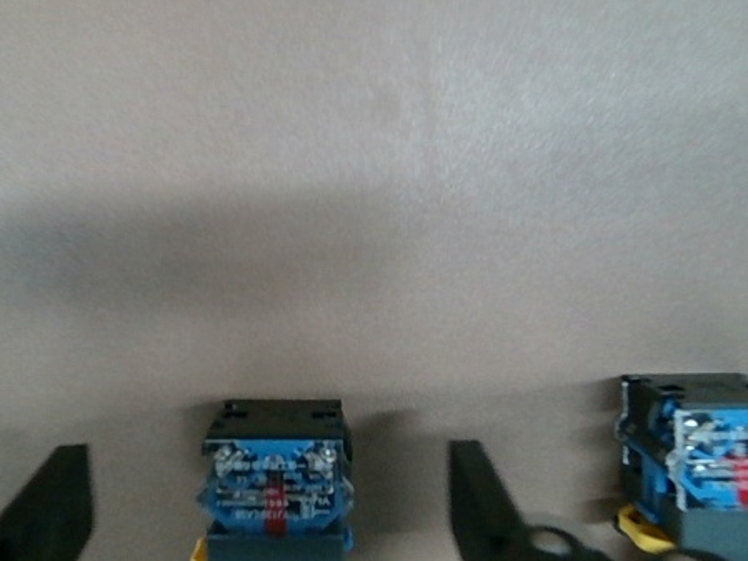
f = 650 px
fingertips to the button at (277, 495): right: 0.003 meters, down: 0.002 meters and back: 0.015 meters
